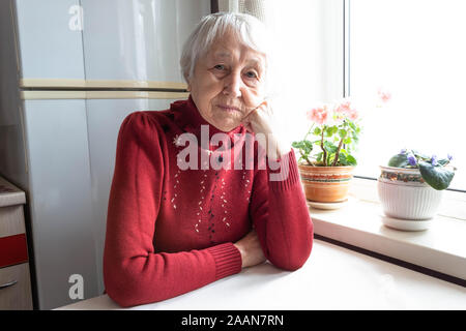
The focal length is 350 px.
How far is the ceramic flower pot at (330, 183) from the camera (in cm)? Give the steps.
Endpoints: (298, 168), (354, 168)
Real size ~ 19.7 cm
Apparent size = 354 - 298 = 56 px
Depth = focal length * real size / apparent size = 350 * 19.7 / 56 = 123.1 cm
